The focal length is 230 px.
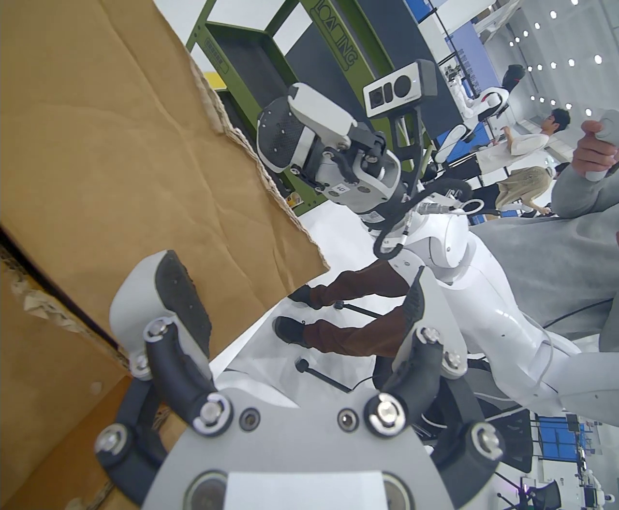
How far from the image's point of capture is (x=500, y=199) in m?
2.548

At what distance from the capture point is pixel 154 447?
0.211 feet

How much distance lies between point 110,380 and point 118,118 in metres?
0.242

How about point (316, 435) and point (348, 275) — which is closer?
point (316, 435)

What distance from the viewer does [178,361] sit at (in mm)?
71

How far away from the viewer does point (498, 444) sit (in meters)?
0.061

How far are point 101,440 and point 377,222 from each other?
0.261 metres

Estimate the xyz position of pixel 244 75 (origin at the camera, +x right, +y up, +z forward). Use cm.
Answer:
(-19.6, 62.6, 76.7)

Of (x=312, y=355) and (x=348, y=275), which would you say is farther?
(x=312, y=355)

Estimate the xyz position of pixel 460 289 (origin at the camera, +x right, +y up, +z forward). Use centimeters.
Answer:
(20.4, -4.1, 29.1)

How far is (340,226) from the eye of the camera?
68.98 inches

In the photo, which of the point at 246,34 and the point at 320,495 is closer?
the point at 320,495

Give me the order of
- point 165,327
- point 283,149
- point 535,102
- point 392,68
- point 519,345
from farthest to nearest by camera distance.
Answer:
1. point 535,102
2. point 392,68
3. point 519,345
4. point 283,149
5. point 165,327

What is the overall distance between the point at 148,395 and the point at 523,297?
690 millimetres

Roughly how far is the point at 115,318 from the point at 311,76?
140.2 centimetres

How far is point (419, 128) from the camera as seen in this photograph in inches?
9.09

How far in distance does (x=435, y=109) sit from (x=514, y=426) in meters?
1.429

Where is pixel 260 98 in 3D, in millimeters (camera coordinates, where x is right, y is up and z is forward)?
(-145, 565, 800)

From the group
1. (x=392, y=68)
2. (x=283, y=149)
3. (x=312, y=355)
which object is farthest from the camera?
(x=312, y=355)

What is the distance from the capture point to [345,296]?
1.044 m

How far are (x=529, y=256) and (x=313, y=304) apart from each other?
87.9cm

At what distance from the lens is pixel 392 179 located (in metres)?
0.210

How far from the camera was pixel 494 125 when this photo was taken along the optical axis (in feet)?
12.144
